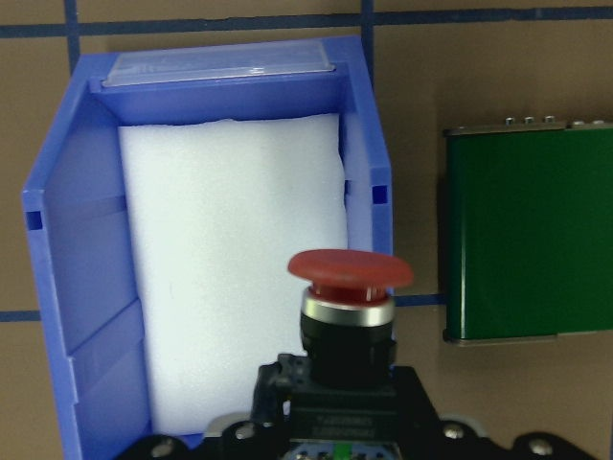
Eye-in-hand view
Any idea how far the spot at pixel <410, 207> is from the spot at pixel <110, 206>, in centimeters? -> 23.7 cm
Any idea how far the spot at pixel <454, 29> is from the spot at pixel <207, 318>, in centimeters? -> 30.3 cm
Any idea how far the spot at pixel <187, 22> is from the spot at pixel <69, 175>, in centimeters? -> 16.2 cm
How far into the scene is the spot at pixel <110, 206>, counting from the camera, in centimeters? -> 31.2 cm
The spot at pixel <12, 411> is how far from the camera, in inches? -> 15.6 in
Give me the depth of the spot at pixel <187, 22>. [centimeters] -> 35.1 cm
